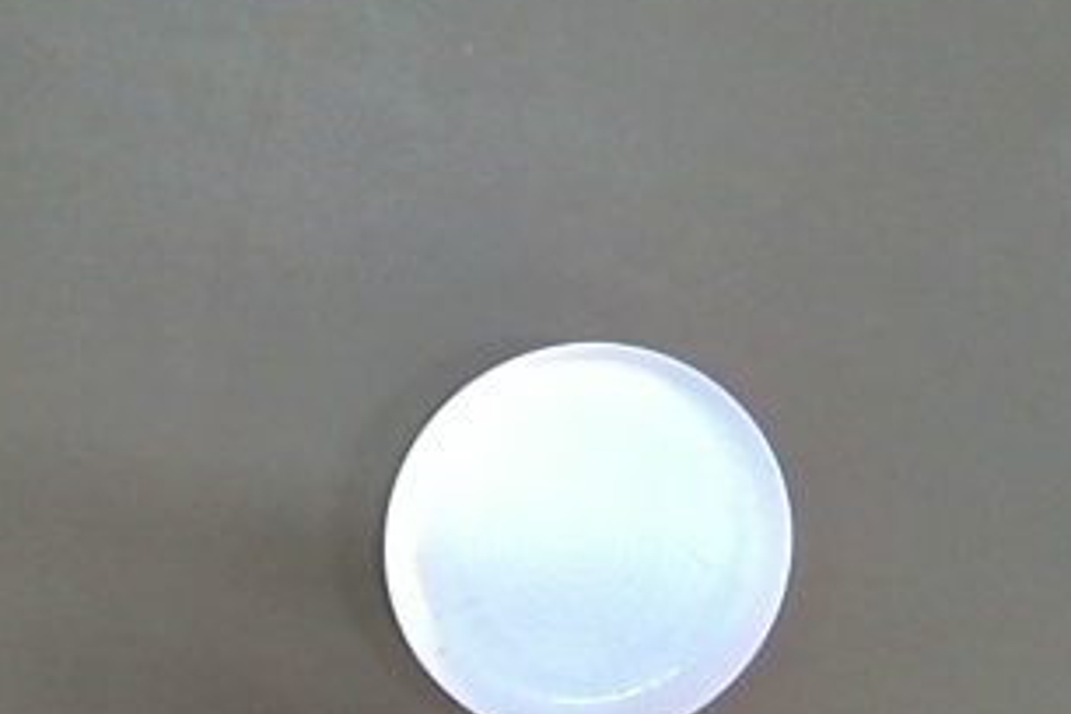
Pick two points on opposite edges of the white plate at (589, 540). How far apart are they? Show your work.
True size ~ 18.2 cm
Opposite edges: (386, 544), (789, 544)
Size in pixels = 789 - 386 = 403 px
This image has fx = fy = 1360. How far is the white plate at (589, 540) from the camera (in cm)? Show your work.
Distance = focal length * true size / size in pixels = 1360 * 18.2 / 403 = 61.4 cm
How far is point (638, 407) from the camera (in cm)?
61.1
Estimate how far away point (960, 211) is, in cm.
61.1
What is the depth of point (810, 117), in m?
0.60
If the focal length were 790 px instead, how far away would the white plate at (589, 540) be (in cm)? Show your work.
Distance = focal length * true size / size in pixels = 790 * 18.2 / 403 = 35.7 cm
